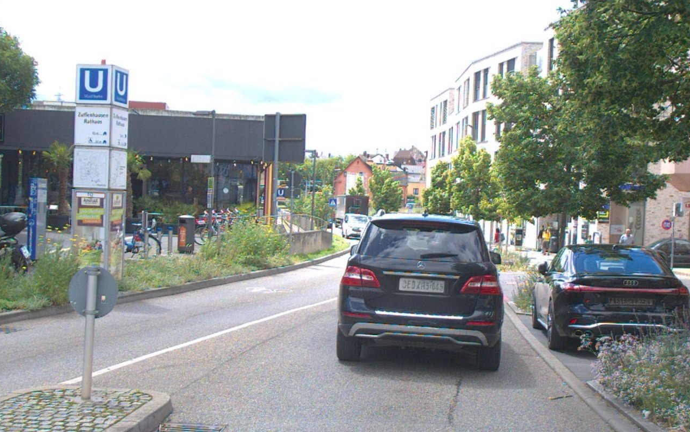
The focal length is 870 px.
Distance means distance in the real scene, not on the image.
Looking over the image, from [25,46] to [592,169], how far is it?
72.8 feet

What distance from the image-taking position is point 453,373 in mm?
9627

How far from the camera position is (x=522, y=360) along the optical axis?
11012mm

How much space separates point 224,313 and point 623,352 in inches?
313

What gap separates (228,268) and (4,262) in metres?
8.58

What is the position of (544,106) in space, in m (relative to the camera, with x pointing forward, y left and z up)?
(18.54, -4.23, 2.20)

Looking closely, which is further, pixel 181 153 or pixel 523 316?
pixel 181 153

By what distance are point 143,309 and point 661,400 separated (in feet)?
32.3

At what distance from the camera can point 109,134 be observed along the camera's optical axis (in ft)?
53.7

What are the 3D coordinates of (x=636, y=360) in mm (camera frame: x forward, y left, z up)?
(8645, -2895, -1372)

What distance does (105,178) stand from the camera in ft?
53.9

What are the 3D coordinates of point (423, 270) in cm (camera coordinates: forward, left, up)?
(926, -83, -55)

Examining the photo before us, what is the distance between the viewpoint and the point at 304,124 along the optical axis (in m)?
33.5

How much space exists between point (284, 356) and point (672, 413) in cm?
480

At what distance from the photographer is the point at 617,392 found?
8.00m

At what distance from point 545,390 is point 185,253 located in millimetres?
15309

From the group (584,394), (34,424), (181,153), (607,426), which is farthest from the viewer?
(181,153)

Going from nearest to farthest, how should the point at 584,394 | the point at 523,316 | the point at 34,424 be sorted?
the point at 34,424, the point at 584,394, the point at 523,316

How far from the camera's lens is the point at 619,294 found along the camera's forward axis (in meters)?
11.4

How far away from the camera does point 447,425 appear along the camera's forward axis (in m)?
6.94

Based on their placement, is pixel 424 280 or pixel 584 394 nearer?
pixel 584 394

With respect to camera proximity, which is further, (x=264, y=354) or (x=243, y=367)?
(x=264, y=354)

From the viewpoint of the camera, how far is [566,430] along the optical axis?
6.97 m
